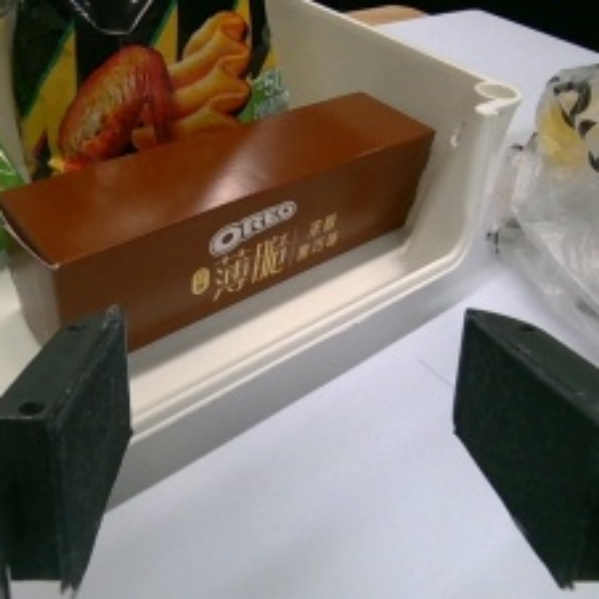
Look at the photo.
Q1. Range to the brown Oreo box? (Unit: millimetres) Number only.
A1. 191

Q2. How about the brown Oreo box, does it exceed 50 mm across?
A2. Yes

